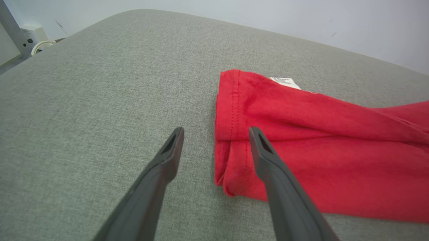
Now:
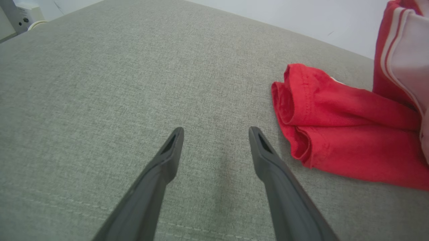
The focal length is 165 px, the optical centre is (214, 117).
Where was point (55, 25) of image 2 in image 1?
[54, 52]
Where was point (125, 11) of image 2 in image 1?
[124, 31]
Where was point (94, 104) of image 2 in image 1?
[94, 140]
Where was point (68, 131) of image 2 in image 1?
[69, 171]
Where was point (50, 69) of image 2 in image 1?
[49, 103]
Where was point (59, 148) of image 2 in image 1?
[60, 191]
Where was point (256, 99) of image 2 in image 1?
hidden
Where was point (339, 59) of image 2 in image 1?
[347, 65]
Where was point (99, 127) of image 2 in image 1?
[100, 165]
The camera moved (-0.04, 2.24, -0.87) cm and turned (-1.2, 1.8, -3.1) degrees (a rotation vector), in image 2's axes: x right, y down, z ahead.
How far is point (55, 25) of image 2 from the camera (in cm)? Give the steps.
In image 1: (54, 52)
Lens distortion: too large to triangulate
Depth by eye ≈ 21.3 cm
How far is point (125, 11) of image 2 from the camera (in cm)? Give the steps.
In image 1: (124, 31)
Lens distortion: small
Corrected for the turn = (124, 31) rotated by (1.2, -1.8, 3.1) degrees = (121, 20)
Parallax in y = 20 - 11 = 9 px, too small to triangulate
Depth by eye ≈ 26.6 cm
